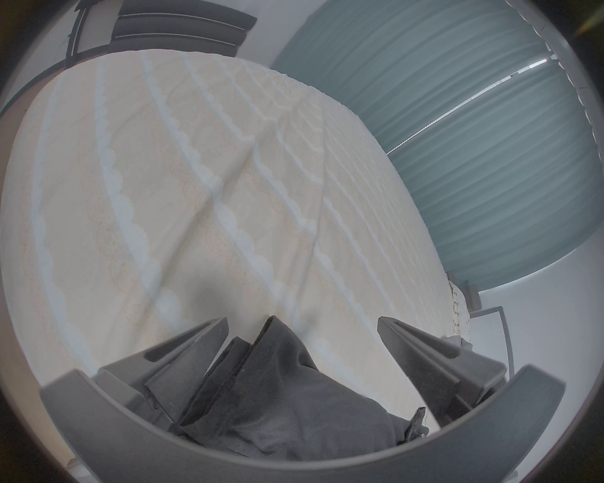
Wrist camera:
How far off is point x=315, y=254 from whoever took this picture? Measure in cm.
19.3 centimeters.
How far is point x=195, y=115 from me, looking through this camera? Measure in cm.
15.1 centimeters.
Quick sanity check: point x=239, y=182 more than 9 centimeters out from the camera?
Yep.
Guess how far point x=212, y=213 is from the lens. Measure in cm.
13.0 centimeters.
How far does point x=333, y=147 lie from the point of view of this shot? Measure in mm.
361 millimeters.
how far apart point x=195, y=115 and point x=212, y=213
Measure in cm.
14.8 centimeters.
